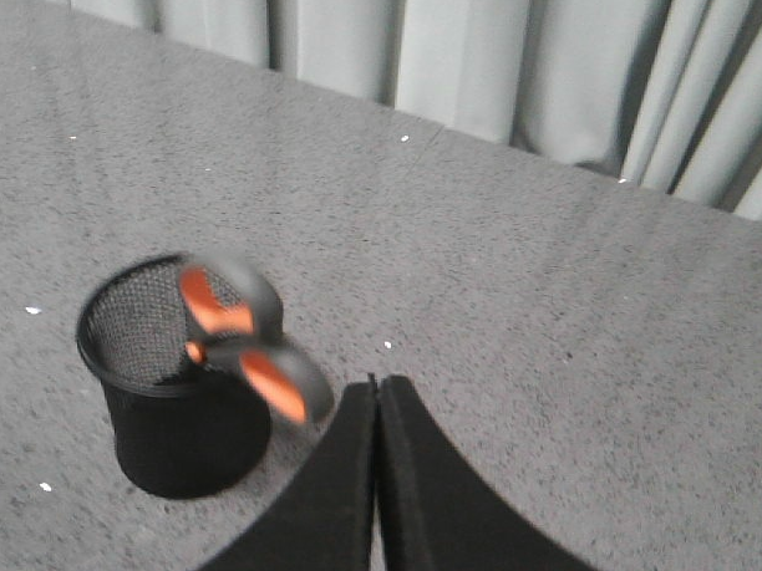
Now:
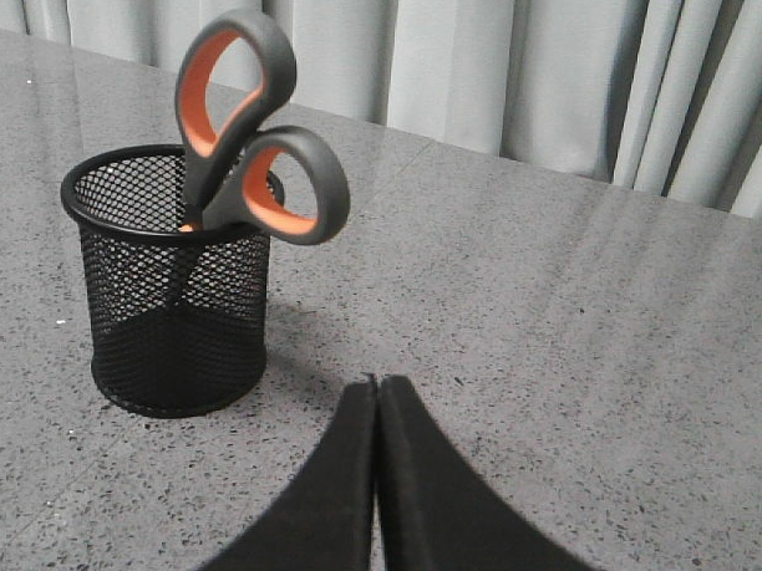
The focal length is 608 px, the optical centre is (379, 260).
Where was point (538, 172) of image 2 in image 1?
[546, 167]
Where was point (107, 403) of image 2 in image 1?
[130, 485]
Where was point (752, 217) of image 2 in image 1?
[757, 219]
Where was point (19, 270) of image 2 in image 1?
[42, 327]
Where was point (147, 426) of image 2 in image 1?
[165, 508]
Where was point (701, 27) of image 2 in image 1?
[724, 31]
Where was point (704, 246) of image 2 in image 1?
[702, 264]
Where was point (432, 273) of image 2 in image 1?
[430, 311]
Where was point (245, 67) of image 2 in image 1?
[251, 41]
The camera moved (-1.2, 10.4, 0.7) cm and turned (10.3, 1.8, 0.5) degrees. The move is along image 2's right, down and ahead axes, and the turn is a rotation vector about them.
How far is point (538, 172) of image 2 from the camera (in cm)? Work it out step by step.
Same point in image 1: (546, 167)
Lens distortion: small
Corrected for the turn = (546, 167) rotated by (-10.3, -1.8, -0.5) degrees = (524, 276)
Parallax in y = 276 - 172 = 104 px
Pixels from centre = 276 - 260 = 16 px
Depth = (focal length * move down - pixels from centre * move ahead) / parallax = (608 * 10.4 - 16 * 0.7) / 104 = (6323.2 - 11.2) / 104 = 6312 / 104 = 60.7 cm
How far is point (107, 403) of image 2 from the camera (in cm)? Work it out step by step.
Same point in image 1: (130, 485)
Lens distortion: small
Corrected for the turn = (130, 485) rotated by (-10.3, -1.8, -0.5) degrees = (86, 627)
Parallax in y = 627 - 403 = 224 px
Pixels from centre = 627 - 260 = 367 px
Depth = (focal length * move down - pixels from centre * move ahead) / parallax = (608 * 10.4 - 367 * 0.7) / 224 = (6323.2 - 256.9) / 224 = 6066.3 / 224 = 27.1 cm
